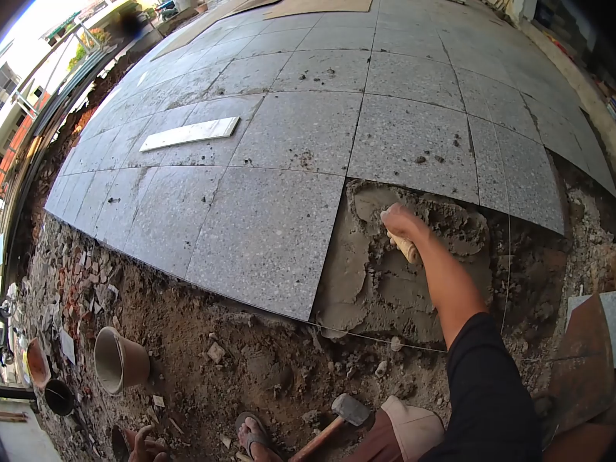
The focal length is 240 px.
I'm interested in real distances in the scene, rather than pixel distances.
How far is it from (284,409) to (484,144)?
1.039 m

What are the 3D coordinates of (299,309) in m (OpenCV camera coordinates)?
(-0.019, 0.185, 0.543)

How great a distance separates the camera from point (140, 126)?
1.092 m

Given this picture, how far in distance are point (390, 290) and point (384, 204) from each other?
21.8 cm

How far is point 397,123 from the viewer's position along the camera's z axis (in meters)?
0.689

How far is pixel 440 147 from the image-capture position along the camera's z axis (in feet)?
2.056

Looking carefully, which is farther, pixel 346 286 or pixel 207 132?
pixel 207 132

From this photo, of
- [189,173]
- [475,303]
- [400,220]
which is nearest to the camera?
[475,303]

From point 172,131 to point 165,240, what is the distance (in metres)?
0.565

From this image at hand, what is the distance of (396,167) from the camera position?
630 millimetres

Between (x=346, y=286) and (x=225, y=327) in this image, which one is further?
(x=225, y=327)

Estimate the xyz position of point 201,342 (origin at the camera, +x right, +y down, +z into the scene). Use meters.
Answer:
(-0.340, 0.352, 0.640)

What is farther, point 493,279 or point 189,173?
point 189,173

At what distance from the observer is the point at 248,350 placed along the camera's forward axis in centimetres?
58.3

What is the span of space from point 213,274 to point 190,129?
687 mm

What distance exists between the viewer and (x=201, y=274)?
63.2 centimetres

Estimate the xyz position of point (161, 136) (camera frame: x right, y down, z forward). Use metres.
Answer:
(-0.702, -0.475, 0.923)

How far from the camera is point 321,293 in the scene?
559mm

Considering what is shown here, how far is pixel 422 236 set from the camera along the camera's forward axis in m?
0.376

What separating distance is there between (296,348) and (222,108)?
3.228 ft

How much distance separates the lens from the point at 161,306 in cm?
72.5

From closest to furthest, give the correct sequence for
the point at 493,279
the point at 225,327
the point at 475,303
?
the point at 475,303, the point at 493,279, the point at 225,327

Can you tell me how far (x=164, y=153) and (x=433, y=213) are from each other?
1.070 meters
